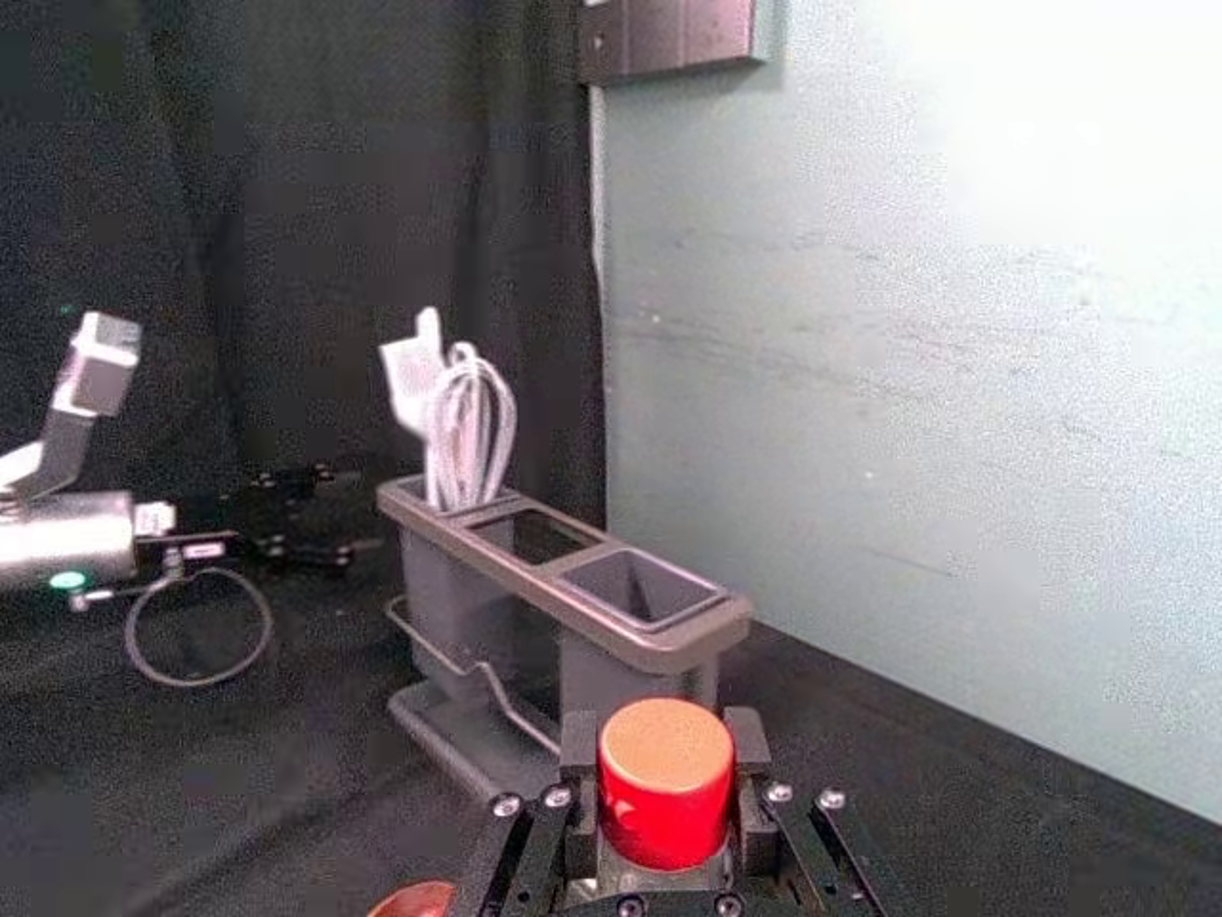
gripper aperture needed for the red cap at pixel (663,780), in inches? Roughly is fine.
1 in
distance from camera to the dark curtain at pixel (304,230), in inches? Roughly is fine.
35 in
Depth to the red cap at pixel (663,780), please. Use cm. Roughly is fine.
13 cm
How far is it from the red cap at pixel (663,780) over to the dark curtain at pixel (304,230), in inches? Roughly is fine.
35 in
